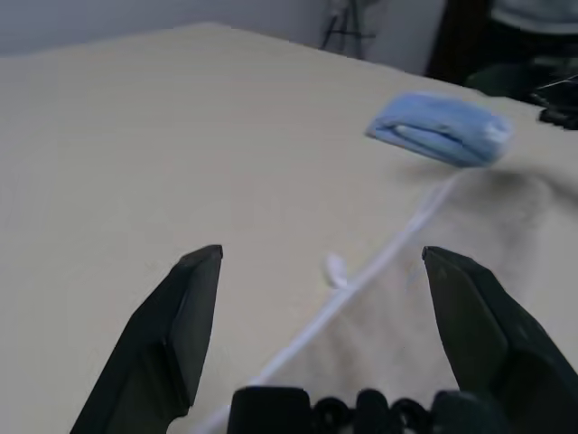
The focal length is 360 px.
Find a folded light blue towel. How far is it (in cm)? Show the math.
Pixel: (442, 127)
Edges: (384, 109), (503, 147)
Apparent span = sqrt((503 - 384)^2 + (147 - 109)^2) = 125 px
Real span: about 17.2 cm
Depth = focal length * real span / apparent span = 360 * 17.2 / 125 = 49.5 cm
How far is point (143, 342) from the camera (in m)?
0.072
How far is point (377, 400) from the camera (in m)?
0.065
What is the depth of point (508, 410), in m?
0.077
